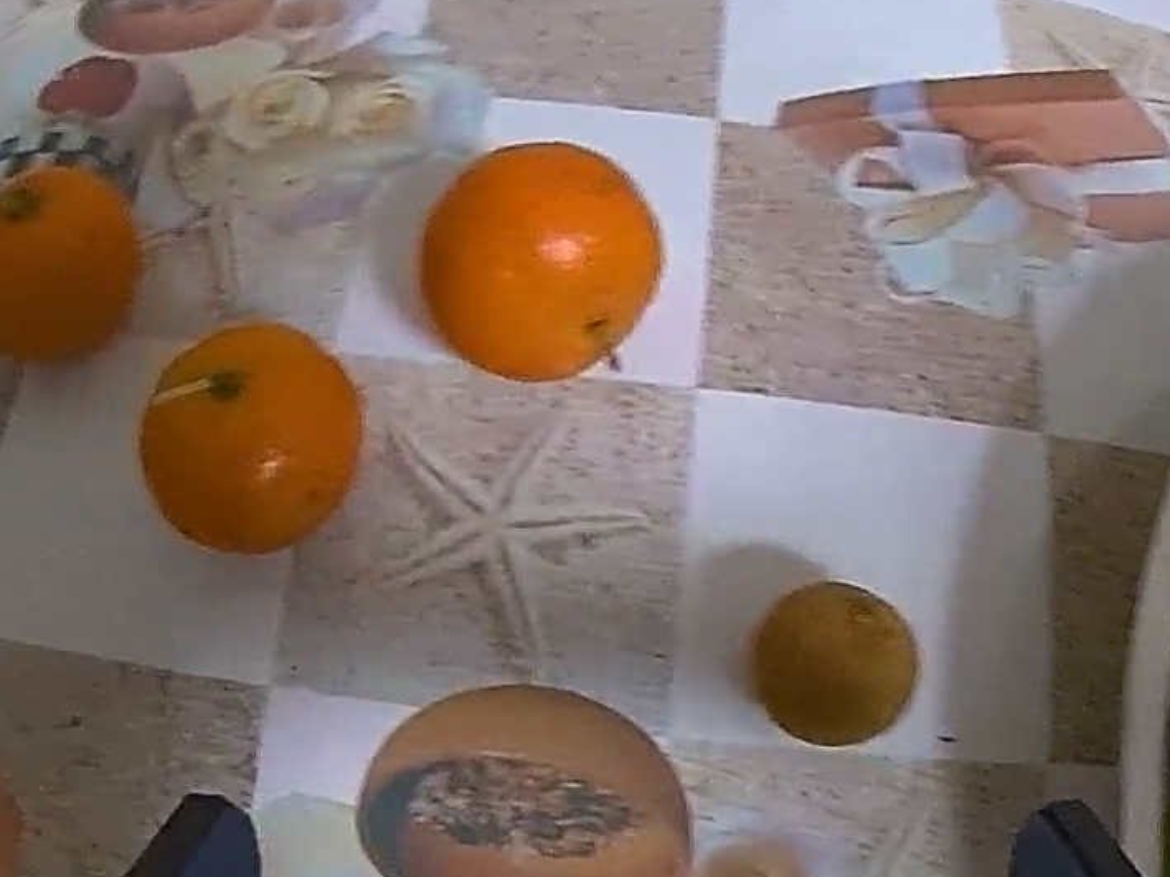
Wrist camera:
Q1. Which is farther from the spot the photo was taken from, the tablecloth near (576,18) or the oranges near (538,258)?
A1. tablecloth

